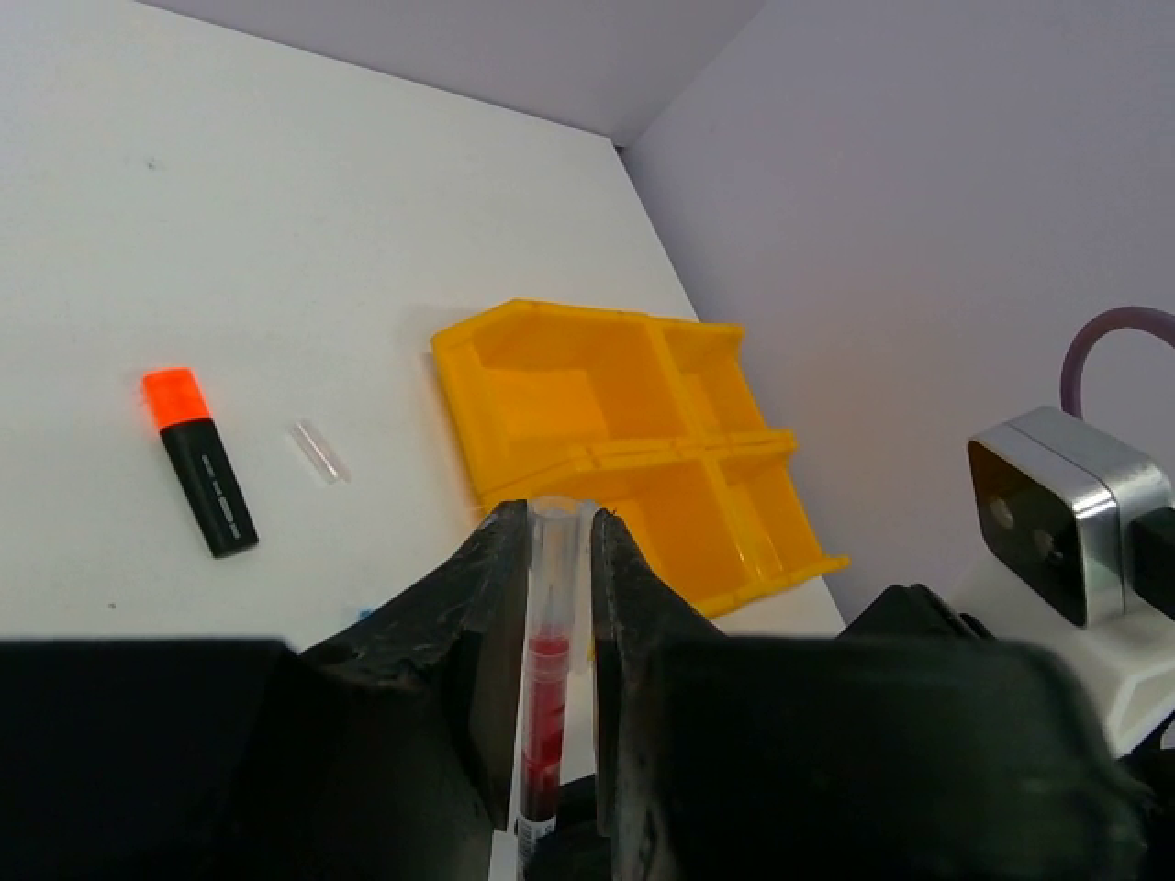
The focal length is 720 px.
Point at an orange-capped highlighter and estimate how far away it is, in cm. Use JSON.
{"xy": [190, 435], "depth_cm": 37.3}
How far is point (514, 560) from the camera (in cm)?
11.5
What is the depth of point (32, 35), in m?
0.43
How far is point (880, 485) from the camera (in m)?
0.73
